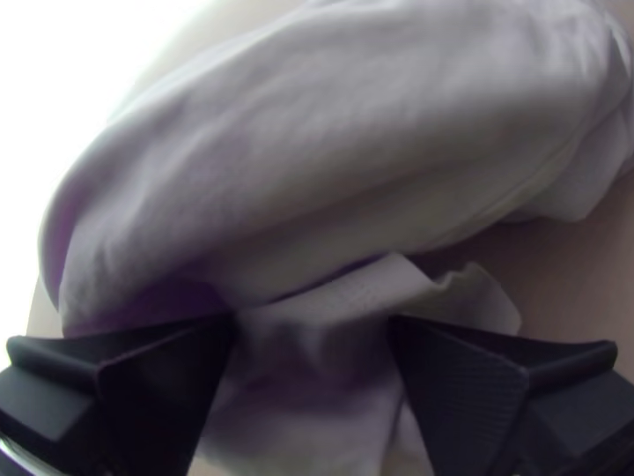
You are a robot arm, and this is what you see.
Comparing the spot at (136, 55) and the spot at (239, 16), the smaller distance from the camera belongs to the spot at (239, 16).
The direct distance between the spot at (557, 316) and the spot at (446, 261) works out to 3 inches.
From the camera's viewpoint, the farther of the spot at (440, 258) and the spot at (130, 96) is the spot at (130, 96).
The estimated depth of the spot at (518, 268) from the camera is 5 inches.
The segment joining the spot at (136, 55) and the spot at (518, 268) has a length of 19 inches.
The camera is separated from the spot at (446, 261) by 5 inches.
